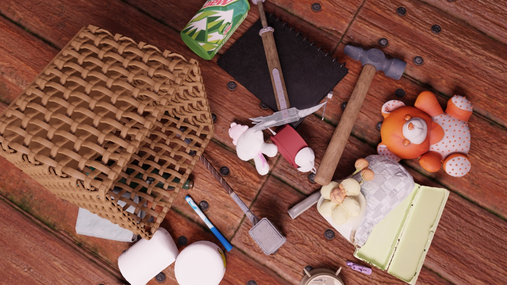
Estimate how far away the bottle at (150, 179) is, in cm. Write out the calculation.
Edge pixels: (127, 168), (190, 189)
Physical size ≈ 13.5 cm
Size in the image = √((190 − 127)² + (189 − 168)²) = 66 px
Focal length ≈ 360 px
Distance = focal length × physical size ÷ size in the image = 360 × 13.5 ÷ 66 = 73.6 cm
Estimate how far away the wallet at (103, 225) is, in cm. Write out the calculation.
Edge pixels: (76, 224), (137, 235)
Physical size ≈ 12.6 cm
Size in the image = √((137 − 76)² + (235 − 224)²) = 62 px
Distance = focal length × physical size ÷ size in the image = 360 × 12.6 ÷ 62 = 73.2 cm
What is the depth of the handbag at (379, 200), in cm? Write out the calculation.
Edge pixels: (379, 154), (361, 246)
Physical size ≈ 17.5 cm
Size in the image = √((379 − 361)² + (246 − 154)²) = 94 px
Distance = focal length × physical size ÷ size in the image = 360 × 17.5 ÷ 94 = 67.0 cm
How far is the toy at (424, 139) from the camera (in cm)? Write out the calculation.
Edge pixels: (380, 134), (470, 134)
Physical size ≈ 17.6 cm
Size in the image = 470 − 380 = 90 px
Distance = focal length × physical size ÷ size in the image = 360 × 17.6 ÷ 90 = 70.4 cm
